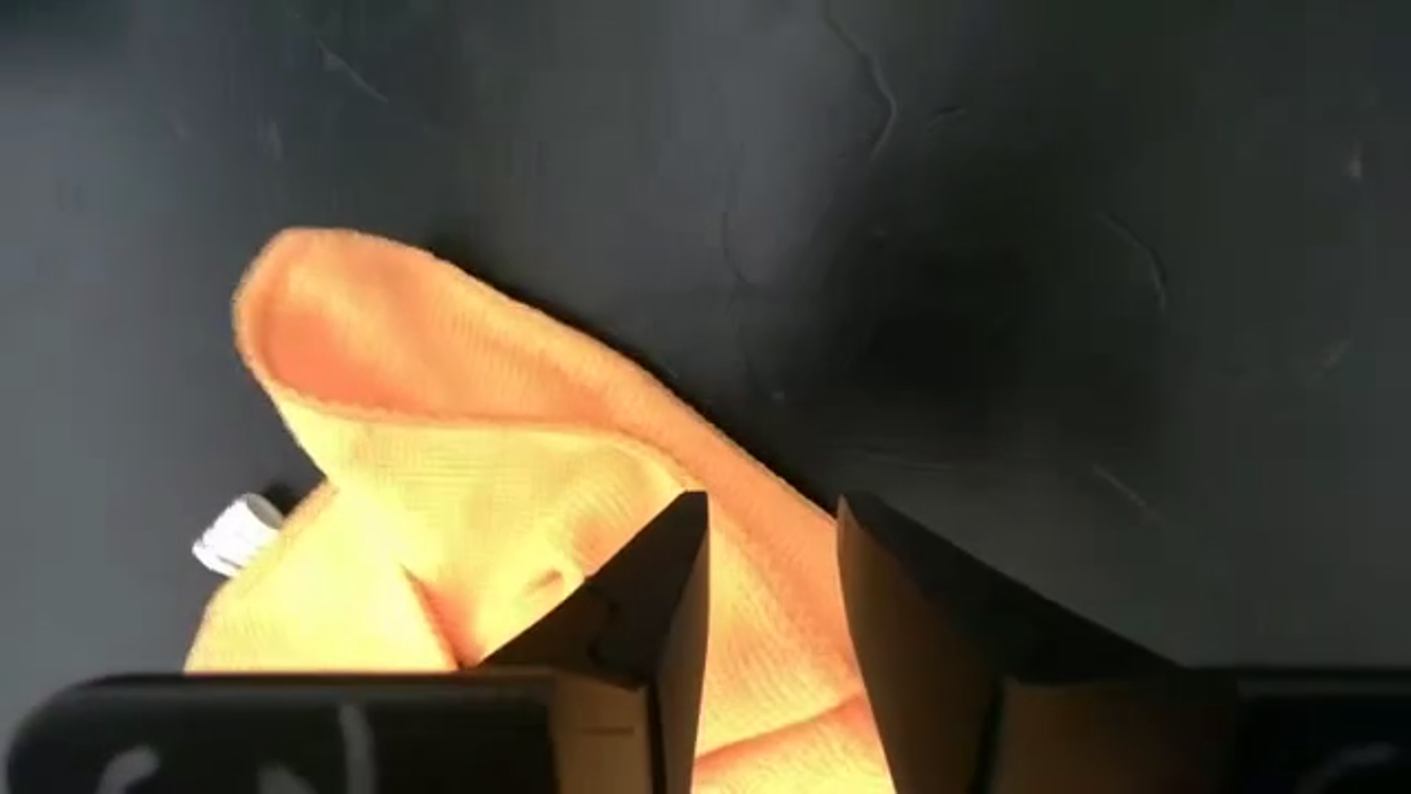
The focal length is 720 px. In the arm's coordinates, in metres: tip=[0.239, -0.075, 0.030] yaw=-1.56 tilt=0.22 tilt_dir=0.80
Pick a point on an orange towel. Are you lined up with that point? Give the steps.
Orange towel: pixel (501, 448)
Spot straight below the gripper: (784, 490)
Offset right in the picture ~ -0.048 m
Offset up in the picture ~ 0.010 m
Picture right, in the arm's axes = (cos(yaw), sin(yaw)) = (cos(-1.56), sin(-1.56)) = (0.011, -1.000)
Picture up, in the arm's axes = (-sin(yaw), cos(yaw)) = (1.000, 0.011)
Move = offset right * picture right + offset up * picture up = -0.048 * (0.011, -1.000) + 0.010 * (1.000, 0.011) = (0.009, 0.048) m
Target = tip + move = (0.239, -0.075) + (0.009, 0.048) = (0.248, -0.027) m
Distance to move = sqrt(0.009**2 + 0.048**2) = 0.049 m
Lined up (within 0.02 m)? 0.049 >= 0.02, so no
